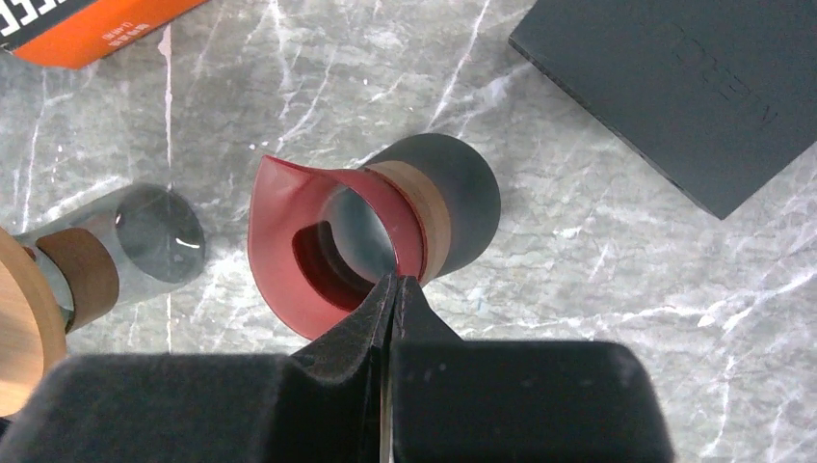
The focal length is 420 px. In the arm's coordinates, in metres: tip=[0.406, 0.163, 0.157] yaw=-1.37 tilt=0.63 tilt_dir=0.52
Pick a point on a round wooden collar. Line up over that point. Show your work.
Round wooden collar: pixel (32, 325)
Going straight down, the gripper lands at: (411, 265)
Offset right in the picture ≈ -0.180 m
Offset up in the picture ≈ -0.039 m
Picture right, in the arm's axes = (cos(yaw), sin(yaw)) = (cos(-1.37), sin(-1.37)) = (0.199, -0.980)
Picture up, in the arm's axes = (-sin(yaw), cos(yaw)) = (0.980, 0.199)
Move = offset right · picture right + offset up · picture up = -0.180 · (0.199, -0.980) + (-0.039) · (0.980, 0.199) = (-0.074, 0.169) m
Target = tip + move = (0.406, 0.163) + (-0.074, 0.169) = (0.332, 0.332) m
Length of the move = √((-0.074)² + 0.169²) = 0.184 m
Lined up before the move (within 0.02 m)? 0.184 ≥ 0.02, so no
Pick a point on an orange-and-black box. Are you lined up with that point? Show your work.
Orange-and-black box: pixel (58, 33)
Going straight down, the gripper lands at: (411, 265)
Offset right in the picture ≈ -0.241 m
Offset up in the picture ≈ 0.105 m
Picture right, in the arm's axes = (cos(yaw), sin(yaw)) = (cos(-1.37), sin(-1.37)) = (0.199, -0.980)
Picture up, in the arm's axes = (-sin(yaw), cos(yaw)) = (0.980, 0.199)
Move = offset right · picture right + offset up · picture up = -0.241 · (0.199, -0.980) + 0.105 · (0.980, 0.199) = (0.055, 0.257) m
Target = tip + move = (0.406, 0.163) + (0.055, 0.257) = (0.461, 0.420) m
Length of the move = √(0.055² + 0.257²) = 0.263 m
Lined up (within 0.02 m)? 0.263 ≥ 0.02, so no
